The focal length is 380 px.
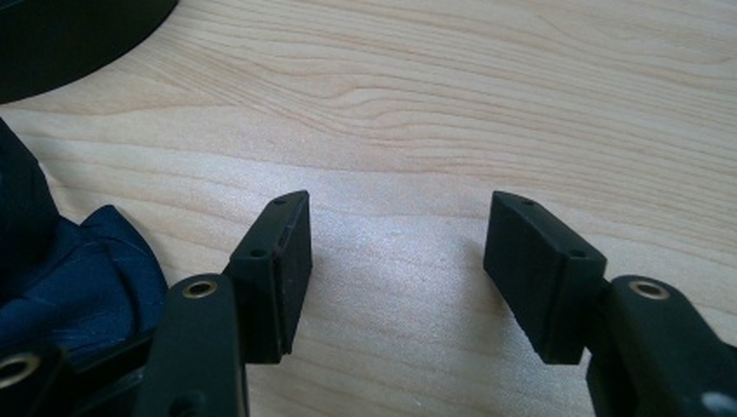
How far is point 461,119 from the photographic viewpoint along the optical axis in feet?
0.449

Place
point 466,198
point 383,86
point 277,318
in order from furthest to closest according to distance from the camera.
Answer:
point 383,86 > point 466,198 > point 277,318

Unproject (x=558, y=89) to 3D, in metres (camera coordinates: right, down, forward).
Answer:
(0.074, -0.046, 0.145)

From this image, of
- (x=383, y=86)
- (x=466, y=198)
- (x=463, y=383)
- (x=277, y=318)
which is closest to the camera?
(x=277, y=318)

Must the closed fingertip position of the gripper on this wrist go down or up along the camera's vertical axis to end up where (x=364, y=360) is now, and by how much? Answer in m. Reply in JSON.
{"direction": "down", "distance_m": 0.033}

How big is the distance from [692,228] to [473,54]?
97 mm

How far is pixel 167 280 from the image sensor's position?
0.108 meters

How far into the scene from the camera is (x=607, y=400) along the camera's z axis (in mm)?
62

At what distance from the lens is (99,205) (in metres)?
0.119

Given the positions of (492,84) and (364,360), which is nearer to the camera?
(364,360)

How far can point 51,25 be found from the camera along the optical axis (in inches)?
5.05

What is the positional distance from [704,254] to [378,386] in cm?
10.5

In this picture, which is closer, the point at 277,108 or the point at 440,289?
the point at 440,289

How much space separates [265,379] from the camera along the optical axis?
9.6 cm

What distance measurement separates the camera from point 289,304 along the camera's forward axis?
7.4 centimetres

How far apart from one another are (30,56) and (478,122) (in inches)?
6.26

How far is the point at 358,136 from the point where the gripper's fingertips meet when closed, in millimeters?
39

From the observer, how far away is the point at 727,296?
10.7 cm

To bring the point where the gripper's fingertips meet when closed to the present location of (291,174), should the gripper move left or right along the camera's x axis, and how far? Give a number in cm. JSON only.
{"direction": "left", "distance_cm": 3.4}

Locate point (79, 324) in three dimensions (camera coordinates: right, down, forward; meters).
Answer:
(-0.076, 0.031, 0.099)

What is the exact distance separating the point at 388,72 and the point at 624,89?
0.092 meters

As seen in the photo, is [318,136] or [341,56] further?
[341,56]

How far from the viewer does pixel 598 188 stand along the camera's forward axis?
4.87 inches

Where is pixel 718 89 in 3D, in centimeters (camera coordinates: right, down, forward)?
(13.6, -4.6, 14.6)

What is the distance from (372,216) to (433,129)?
41 mm

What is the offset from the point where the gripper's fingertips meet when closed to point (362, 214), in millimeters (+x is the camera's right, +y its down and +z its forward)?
(-11, -5, 6)

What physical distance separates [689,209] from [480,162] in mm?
67
